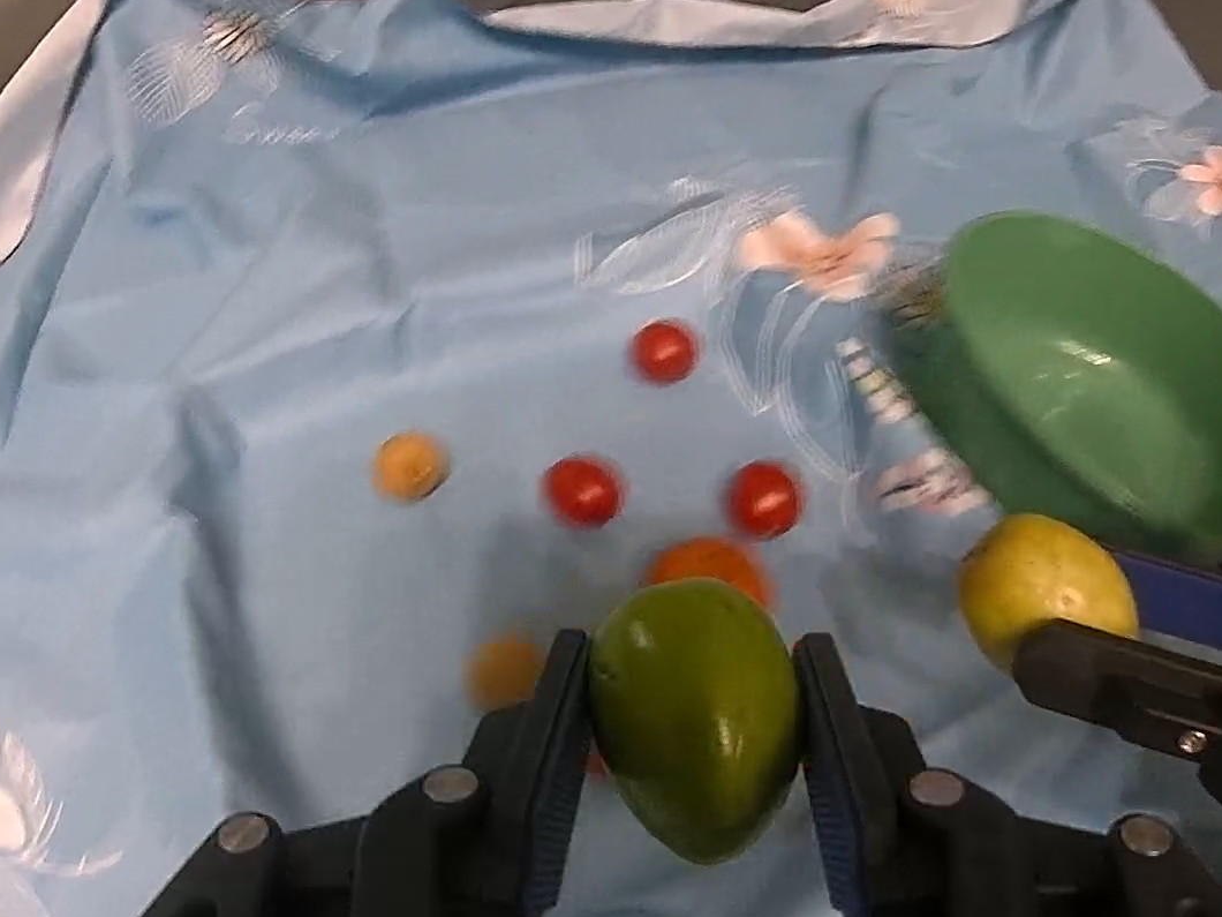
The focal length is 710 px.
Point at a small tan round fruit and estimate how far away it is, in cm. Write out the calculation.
Pixel: (409, 466)
Opposite edges: (410, 431), (410, 502)
Span in the image = 502 - 431 = 71 px
Real span ≈ 2.6 cm
Distance = focal length × real span / span in the image = 710 × 2.6 / 71 = 26.0 cm
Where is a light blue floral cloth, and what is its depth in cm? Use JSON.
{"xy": [240, 299], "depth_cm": 27.4}
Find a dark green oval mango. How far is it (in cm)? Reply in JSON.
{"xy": [695, 720], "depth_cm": 9.5}
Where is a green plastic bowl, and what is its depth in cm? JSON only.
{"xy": [1219, 391], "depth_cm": 30.6}
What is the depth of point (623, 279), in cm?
32.1
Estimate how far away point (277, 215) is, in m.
0.329
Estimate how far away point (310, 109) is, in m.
0.413
